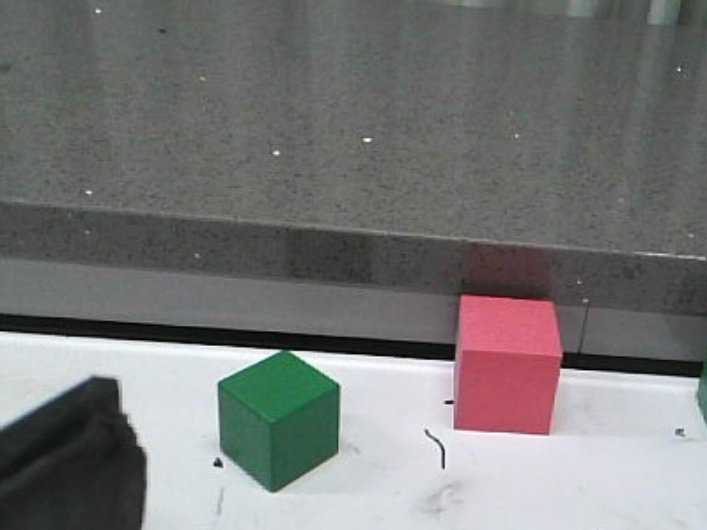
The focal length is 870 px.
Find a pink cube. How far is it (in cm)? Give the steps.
Position in the image: (509, 350)
Endpoints: (504, 430), (511, 300)
Apparent span = √((511 − 504)² + (430 − 300)²) = 130 px
True span ≈ 7.9 cm
Depth = focal length × true span / apparent span = 870 × 7.9 / 130 = 52.9 cm
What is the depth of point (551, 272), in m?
0.553
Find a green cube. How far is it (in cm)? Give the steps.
Position in the image: (277, 403)
Endpoints: (222, 448), (339, 390)
Apparent span = √((339 − 222)² + (448 − 390)²) = 131 px
True span ≈ 7.4 cm
Depth = focal length × true span / apparent span = 870 × 7.4 / 131 = 49.1 cm
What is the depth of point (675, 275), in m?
0.554
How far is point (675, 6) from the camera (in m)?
1.112
